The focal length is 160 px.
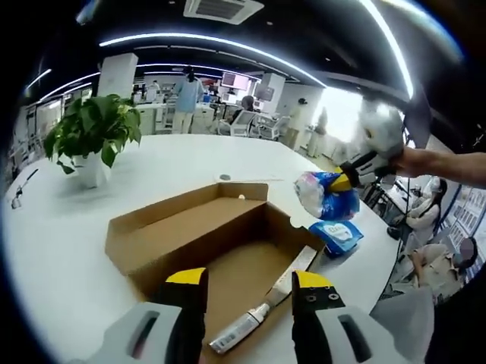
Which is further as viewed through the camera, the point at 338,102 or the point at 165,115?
the point at 338,102

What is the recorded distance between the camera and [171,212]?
1.056 feet

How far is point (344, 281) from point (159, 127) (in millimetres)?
3389

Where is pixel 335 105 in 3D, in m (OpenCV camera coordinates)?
(2.583, -2.749, 3.689)

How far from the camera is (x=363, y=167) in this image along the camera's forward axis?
229 millimetres

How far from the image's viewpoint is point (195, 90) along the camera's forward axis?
6.539 feet

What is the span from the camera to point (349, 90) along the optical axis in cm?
322.2

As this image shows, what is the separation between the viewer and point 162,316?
44 mm

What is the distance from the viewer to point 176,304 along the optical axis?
0.054 m

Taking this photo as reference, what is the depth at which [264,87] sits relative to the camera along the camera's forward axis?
286.2 centimetres

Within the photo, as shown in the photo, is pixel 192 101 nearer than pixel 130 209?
No

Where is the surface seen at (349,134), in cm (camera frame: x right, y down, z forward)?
(281.2, -174.4, 365.3)

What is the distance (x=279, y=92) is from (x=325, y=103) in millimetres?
1682

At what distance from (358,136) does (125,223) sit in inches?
191.66

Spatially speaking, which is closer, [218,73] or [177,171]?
[177,171]

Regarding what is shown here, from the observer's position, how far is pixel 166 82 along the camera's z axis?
4428mm

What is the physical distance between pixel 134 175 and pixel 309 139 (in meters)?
4.204
